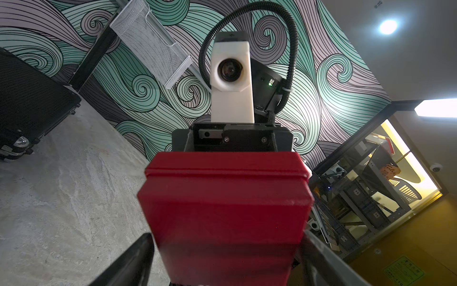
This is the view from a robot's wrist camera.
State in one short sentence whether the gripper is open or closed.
The gripper is open, with its fingers spread apart around an object.
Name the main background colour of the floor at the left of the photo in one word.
Grey
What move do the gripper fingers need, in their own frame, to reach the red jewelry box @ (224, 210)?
0.0 inches left, then 0.9 inches up, then 0.1 inches back
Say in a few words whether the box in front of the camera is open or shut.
Shut, with its lid on
